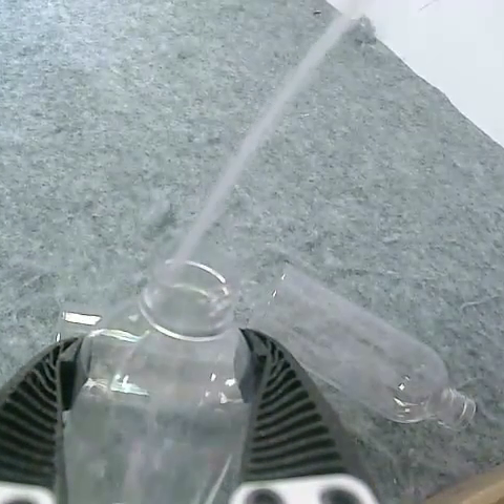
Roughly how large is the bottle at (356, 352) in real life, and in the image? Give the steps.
Physical size ≈ 11.5 cm
Opposite edges: (270, 302), (470, 419)
Size in the image = √((470 - 270)² + (419 - 302)²) = 232 px
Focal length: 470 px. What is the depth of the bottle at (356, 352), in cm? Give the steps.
Depth = focal length · physical size / size in the image = 470 · 11.5 / 232 = 23.3 cm
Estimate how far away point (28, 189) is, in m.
0.267
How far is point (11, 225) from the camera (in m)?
0.254
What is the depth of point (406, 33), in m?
0.400
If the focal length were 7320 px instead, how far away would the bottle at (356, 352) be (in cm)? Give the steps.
Depth = focal length · physical size / size in the image = 7320 · 11.5 / 232 = 362.8 cm
